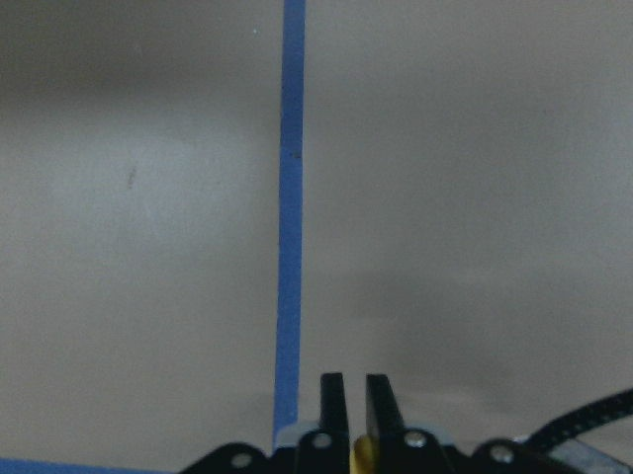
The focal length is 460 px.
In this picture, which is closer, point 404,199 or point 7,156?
point 404,199

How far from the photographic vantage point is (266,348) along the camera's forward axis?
0.194 meters

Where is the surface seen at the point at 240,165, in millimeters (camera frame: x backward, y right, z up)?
(-203, -34, 33)

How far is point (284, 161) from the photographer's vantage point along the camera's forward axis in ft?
0.661

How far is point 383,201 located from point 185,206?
8.7 cm

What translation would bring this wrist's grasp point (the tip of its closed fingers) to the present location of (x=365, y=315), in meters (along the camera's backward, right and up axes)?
(-0.030, 0.008, 0.026)

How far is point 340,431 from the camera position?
12.1cm

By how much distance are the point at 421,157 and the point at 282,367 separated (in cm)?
10.7

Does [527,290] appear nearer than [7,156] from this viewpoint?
Yes

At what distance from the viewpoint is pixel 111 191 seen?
208 mm

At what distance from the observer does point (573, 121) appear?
0.191 metres

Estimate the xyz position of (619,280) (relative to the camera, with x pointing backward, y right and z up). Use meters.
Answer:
(-0.182, 0.120, -0.017)

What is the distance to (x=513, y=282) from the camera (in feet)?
0.611

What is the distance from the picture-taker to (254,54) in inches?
8.20

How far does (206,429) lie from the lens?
0.193m

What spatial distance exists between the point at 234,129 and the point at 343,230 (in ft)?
0.219

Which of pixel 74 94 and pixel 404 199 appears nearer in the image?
pixel 404 199

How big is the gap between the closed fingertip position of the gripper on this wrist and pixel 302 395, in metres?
0.036

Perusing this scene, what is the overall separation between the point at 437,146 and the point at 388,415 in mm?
115

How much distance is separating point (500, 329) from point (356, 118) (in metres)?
0.107

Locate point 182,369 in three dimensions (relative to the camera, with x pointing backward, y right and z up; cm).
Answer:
(-19.6, -5.8, -5.6)

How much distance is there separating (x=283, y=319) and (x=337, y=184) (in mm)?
62

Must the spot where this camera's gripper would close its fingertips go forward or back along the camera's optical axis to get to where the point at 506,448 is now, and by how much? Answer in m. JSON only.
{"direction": "back", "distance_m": 0.056}

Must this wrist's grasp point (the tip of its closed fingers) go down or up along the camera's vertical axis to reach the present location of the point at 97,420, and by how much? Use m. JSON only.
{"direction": "down", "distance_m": 0.021}

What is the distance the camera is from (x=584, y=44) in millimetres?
193
